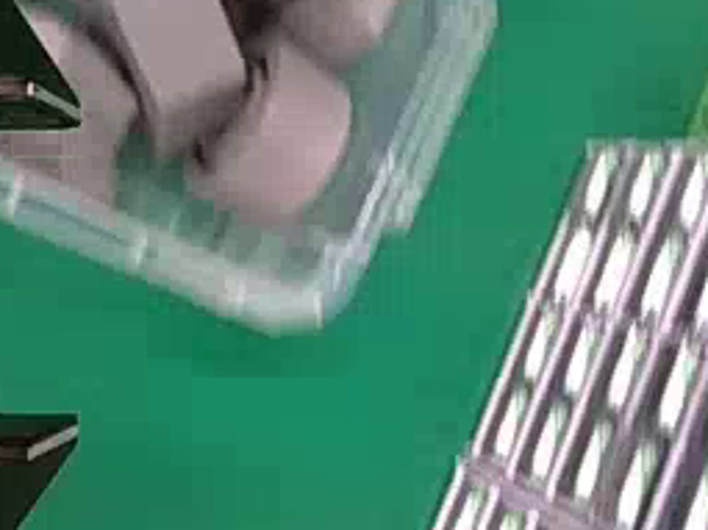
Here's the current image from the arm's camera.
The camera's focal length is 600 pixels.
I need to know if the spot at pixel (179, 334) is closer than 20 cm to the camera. no
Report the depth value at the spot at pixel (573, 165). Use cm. about 59.5 cm
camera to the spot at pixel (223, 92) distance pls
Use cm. about 29.8 cm
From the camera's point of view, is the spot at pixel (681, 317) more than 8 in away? yes
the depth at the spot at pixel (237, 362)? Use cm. about 41.8 cm
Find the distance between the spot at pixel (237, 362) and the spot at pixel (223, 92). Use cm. about 19.6 cm
